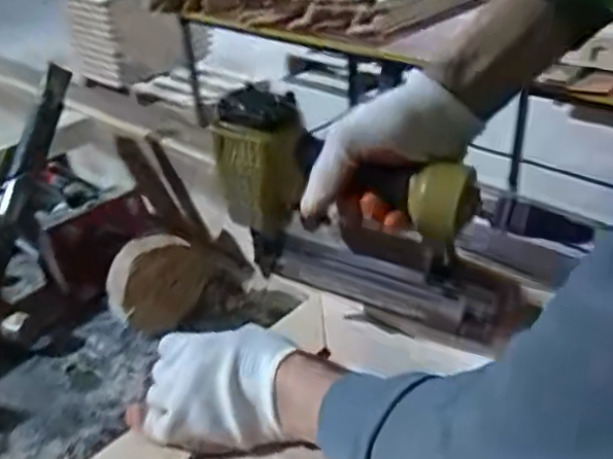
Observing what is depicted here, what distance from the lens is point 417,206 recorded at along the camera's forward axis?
1.373 ft

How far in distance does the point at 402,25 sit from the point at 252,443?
43.42 inches

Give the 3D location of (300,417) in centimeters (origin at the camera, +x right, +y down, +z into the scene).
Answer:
(-0.4, 13.4, 44.0)

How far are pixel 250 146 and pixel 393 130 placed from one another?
0.355 ft

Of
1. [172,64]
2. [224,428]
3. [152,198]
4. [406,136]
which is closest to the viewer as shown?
[406,136]

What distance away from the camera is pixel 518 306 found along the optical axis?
451mm

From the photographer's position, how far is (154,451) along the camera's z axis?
0.47m

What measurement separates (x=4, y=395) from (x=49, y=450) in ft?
0.29

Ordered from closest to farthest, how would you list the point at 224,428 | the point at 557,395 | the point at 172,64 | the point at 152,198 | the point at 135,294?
the point at 557,395 → the point at 224,428 → the point at 135,294 → the point at 152,198 → the point at 172,64

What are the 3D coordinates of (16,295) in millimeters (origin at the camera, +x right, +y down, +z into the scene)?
(-322, 74, 690)

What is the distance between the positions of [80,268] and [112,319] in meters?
0.06

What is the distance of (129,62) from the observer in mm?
2732

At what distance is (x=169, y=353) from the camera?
1.635 ft

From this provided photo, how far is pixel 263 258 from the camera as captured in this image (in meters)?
0.54

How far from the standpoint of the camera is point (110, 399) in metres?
0.54

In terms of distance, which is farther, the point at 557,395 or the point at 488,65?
the point at 488,65

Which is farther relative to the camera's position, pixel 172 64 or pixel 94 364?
pixel 172 64

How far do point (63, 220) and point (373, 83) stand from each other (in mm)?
2209

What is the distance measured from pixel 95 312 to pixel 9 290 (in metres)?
0.14

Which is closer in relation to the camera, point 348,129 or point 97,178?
point 348,129

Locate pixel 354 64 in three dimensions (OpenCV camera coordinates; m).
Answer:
(0.194, -0.663, 2.480)

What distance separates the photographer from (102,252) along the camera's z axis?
2.094 ft

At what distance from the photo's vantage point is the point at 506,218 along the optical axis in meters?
0.40
